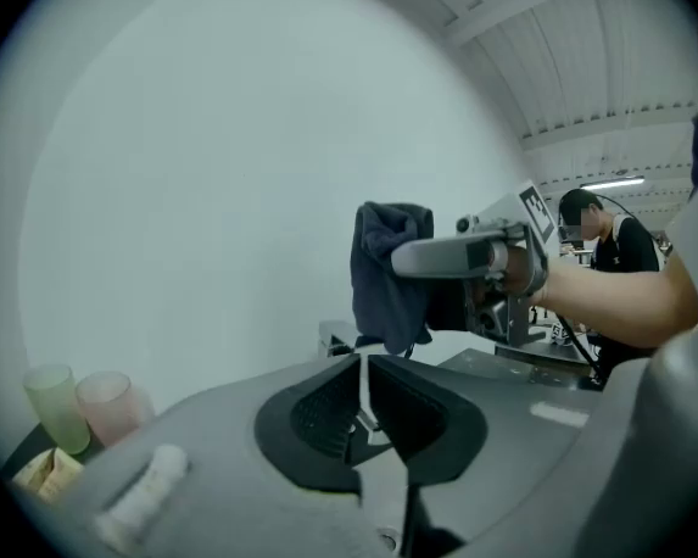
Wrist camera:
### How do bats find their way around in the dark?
Many bats use echolocation, making high-pitched sounds and listening for the echoes.

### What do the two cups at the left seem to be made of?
Translucent plastic or frosted glass

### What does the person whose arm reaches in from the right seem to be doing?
They seem to be using a hand-held gripper to hold up a dark cloth.

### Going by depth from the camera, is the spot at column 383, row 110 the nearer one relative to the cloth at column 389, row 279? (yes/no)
No

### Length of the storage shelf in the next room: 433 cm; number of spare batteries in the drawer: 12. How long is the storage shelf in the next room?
433 cm

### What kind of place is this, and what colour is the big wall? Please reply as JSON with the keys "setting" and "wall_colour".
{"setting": "indoor workspace", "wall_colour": "white"}

